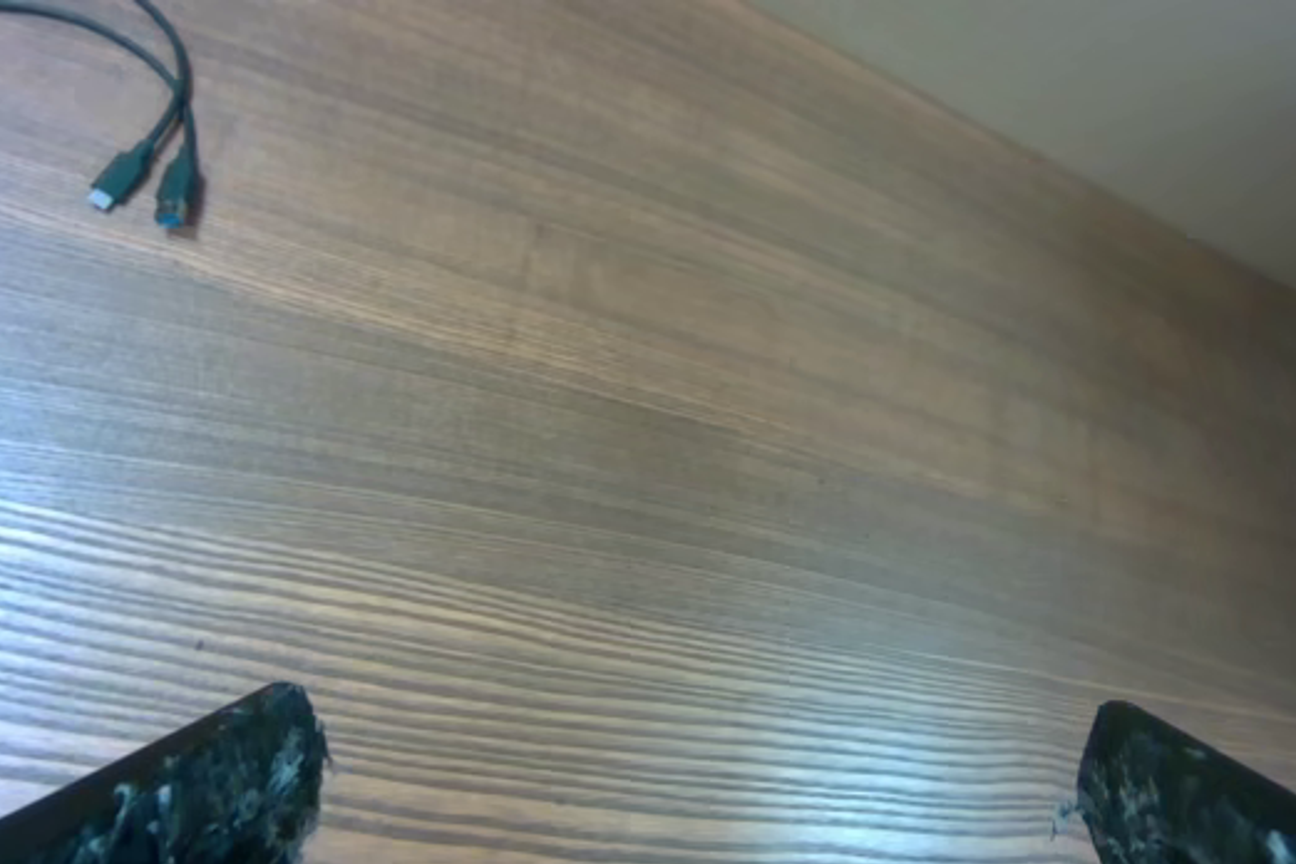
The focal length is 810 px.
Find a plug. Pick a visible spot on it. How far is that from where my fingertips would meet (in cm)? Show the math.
Where the fingertips would meet: at (704, 734), depth ≈ 9.5 cm
Plug: at (127, 170), depth ≈ 37.8 cm
Ahead = object depth - fingertip depth = 37.8 - 9.5 = 28.3 cm
Right of the fingertips ≈ -27.7 cm
Down from the fingertips ≈ -16.7 cm
Straight-line distance = √(ahead² + right² + down²) = √(28.3² + (-27.7)² + (-16.7)²) = 43.0 cm
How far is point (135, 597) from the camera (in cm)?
33.0
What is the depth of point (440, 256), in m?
0.45
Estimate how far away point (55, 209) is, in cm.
36.3
